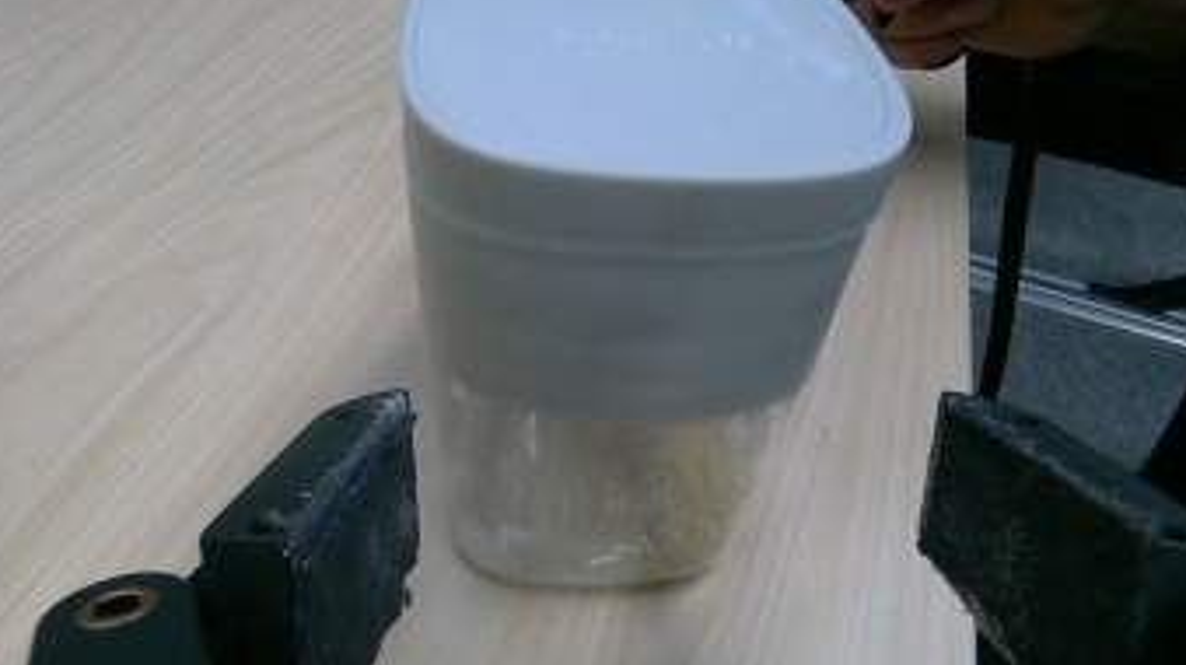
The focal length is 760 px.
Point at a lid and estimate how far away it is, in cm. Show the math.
Location: (617, 92)
Edges: (407, 110), (907, 110)
Apparent span = 907 - 407 = 500 px
Actual span ~ 7.1 cm
Depth = focal length * actual span / apparent span = 760 * 7.1 / 500 = 10.8 cm
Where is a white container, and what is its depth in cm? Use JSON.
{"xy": [659, 113], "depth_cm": 10.3}
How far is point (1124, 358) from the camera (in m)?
1.184
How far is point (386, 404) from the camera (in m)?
0.096
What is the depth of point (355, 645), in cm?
8.1
